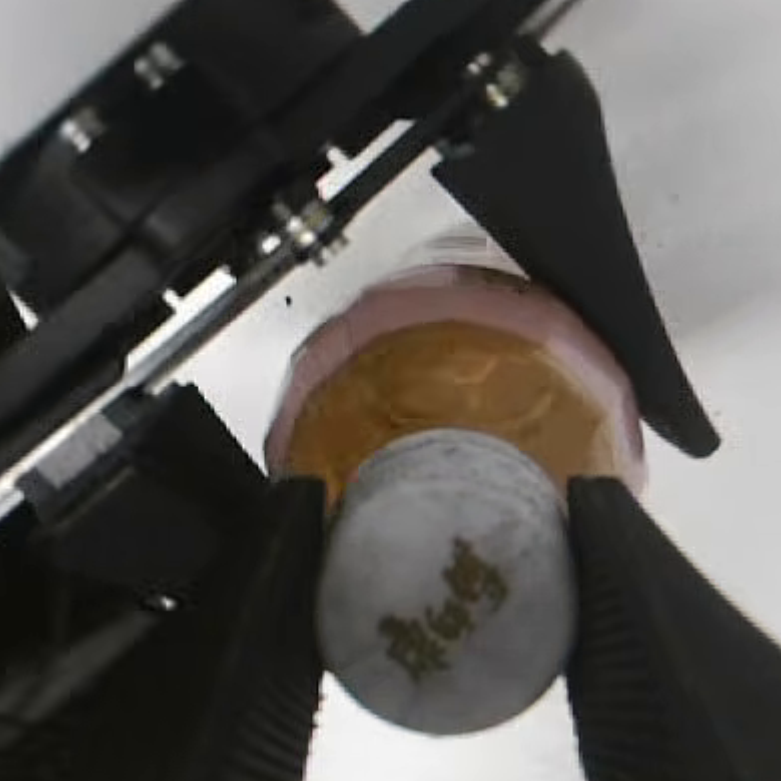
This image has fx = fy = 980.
Before I pick it up, is the grey-white cap @ (x=447, y=607) wider than 7 cm?
a: Yes
b: No
b: No
From the camera, how far is the grey-white cap @ (x=447, y=607)?
a: 5 cm
b: 10 cm
b: 10 cm
